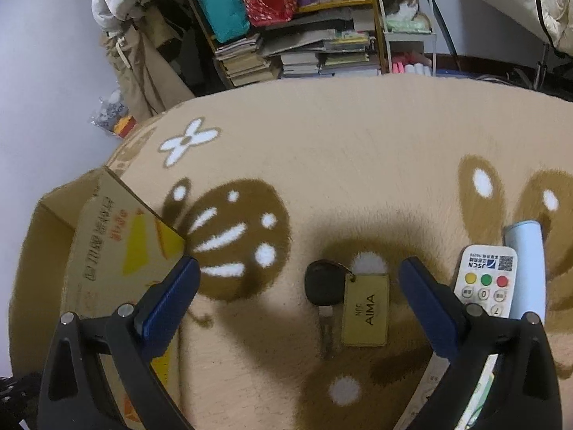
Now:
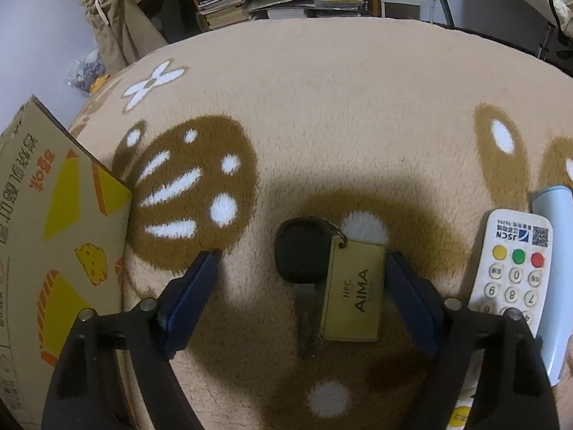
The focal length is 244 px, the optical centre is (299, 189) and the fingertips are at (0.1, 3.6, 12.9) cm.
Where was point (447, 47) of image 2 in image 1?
[440, 102]
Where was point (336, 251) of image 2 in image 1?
[348, 283]
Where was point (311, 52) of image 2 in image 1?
[327, 120]
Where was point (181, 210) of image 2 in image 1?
[231, 255]
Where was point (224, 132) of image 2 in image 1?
[261, 194]
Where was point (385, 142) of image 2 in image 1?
[385, 198]
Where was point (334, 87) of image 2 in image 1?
[346, 153]
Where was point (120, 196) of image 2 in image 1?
[176, 243]
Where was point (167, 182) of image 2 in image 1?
[217, 233]
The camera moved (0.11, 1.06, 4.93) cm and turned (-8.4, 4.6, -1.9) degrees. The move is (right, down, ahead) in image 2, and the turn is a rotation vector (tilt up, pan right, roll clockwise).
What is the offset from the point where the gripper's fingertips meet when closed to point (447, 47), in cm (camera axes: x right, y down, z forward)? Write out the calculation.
Match in image 1: (440, 102)
Lens distortion: too large to triangulate
Estimated depth ≈ 18.0 cm
Right of the camera ≈ 15.0 cm
Down from the camera ≈ -14.4 cm
From the fingertips = (right, down, depth) - fingertips = (15.0, -14.4, 18.0) - (0.1, 3.6, 12.9) = (14.9, -18.0, 5.1) cm
Between the fingers? no
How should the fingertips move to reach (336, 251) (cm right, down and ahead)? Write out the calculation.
Match in image 1: (348, 283)
Lens distortion: too large to triangulate
Estimated depth ≈ 11.1 cm
Right of the camera = (x - centre x) · depth / focal length = (336 - 299) · 11.1 / 244 = 1.7 cm
Down from the camera = (y - centre y) · depth / focal length = (251 - 189) · 11.1 / 244 = 2.8 cm
From the fingertips = (right, down, depth) - fingertips = (1.7, 2.8, 11.1) - (0.1, 3.6, 12.9) = (1.6, -0.8, -1.8) cm
Between the fingers? maybe
